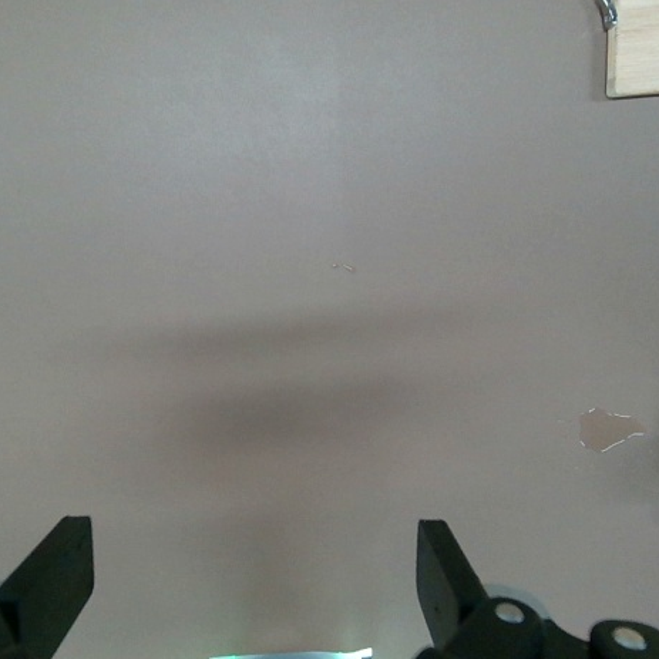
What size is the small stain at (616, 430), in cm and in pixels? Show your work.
Actual size ≈ 7.0 cm
Opposite edges: (580, 430), (644, 430)
Size in pixels = 644 - 580 = 64 px
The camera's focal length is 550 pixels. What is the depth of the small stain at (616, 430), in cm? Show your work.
Distance from the camera = focal length · actual size / size in pixels = 550 · 7.0 / 64 = 60.2 cm
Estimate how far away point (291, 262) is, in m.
0.55
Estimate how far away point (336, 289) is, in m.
0.56
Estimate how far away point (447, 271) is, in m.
0.55
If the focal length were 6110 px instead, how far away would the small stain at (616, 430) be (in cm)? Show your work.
Distance from the camera = focal length · actual size / size in pixels = 6110 · 7.0 / 64 = 668.3 cm
